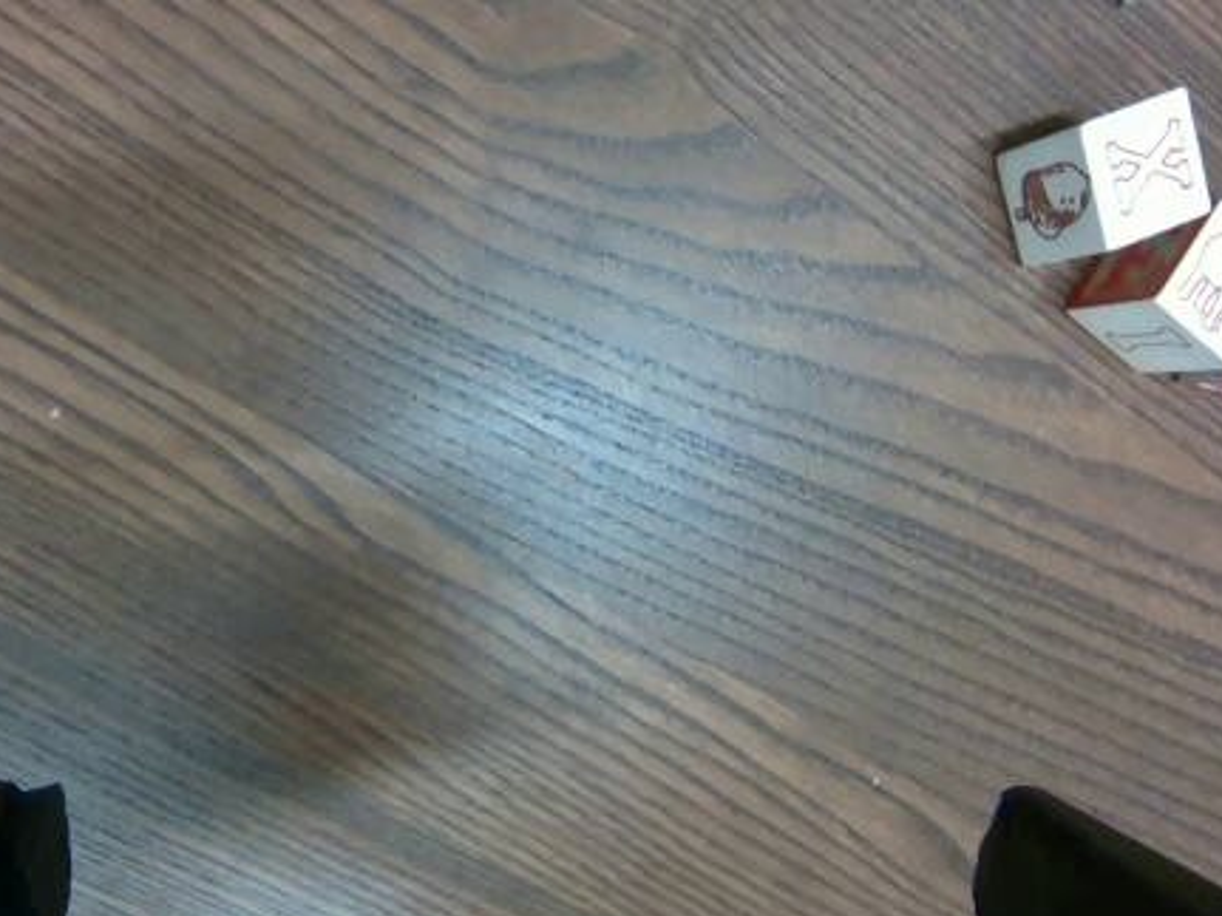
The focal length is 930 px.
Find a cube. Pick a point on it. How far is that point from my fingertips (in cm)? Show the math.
Where the fingertips would meet: pixel (479, 838), depth ≈ 9.5 cm
Cube: pixel (1104, 182), depth ≈ 21.5 cm
Forward = object depth - fingertip depth = 21.5 - 9.5 = 12.0 cm
Right of the fingertips ≈ 14.6 cm
Down from the fingertips ≈ -11.1 cm
Total distance = sqrt(forward^2 + right^2 + down^2) = sqrt(12.0^2 + 14.6^2 + (-11.1)^2) = 21.9 cm
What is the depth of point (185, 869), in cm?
22.5
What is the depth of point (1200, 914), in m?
0.066
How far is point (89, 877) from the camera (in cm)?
22.1
